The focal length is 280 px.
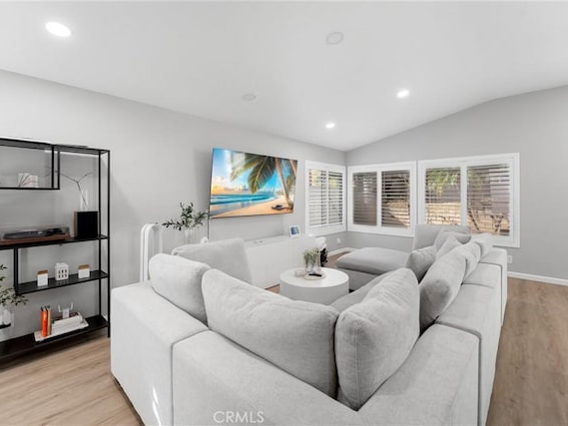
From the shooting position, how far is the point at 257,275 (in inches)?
150

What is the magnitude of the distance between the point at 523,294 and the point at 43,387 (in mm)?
5024

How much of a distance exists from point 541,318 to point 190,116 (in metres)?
4.58

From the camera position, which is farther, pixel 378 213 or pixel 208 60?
pixel 378 213

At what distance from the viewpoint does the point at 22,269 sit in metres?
2.46

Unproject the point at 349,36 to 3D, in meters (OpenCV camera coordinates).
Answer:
(0.59, -1.57, 2.50)

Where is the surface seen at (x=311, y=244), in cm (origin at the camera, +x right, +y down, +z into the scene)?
(48, 54, 475)

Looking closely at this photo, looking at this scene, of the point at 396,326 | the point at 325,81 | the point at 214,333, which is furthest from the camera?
the point at 325,81

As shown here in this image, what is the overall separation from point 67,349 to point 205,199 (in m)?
2.07

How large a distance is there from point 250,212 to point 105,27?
267cm

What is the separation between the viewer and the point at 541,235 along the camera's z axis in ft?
13.5

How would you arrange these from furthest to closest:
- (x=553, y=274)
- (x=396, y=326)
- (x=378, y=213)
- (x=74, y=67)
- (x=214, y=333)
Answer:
(x=378, y=213) → (x=553, y=274) → (x=74, y=67) → (x=214, y=333) → (x=396, y=326)

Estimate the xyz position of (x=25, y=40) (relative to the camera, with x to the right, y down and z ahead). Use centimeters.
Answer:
(-184, -123, 206)

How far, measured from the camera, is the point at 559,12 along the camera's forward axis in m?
2.44

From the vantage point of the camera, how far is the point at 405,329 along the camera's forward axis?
1.03 m

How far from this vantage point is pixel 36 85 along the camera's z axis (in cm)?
250

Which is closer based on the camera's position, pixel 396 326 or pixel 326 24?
pixel 396 326

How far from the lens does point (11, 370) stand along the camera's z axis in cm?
214

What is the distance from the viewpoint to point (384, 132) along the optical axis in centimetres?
533

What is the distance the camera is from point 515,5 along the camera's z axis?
233 centimetres

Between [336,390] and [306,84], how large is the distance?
3.08 m

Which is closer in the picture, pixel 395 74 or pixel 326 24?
pixel 326 24

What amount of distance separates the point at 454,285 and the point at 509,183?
4.03 m
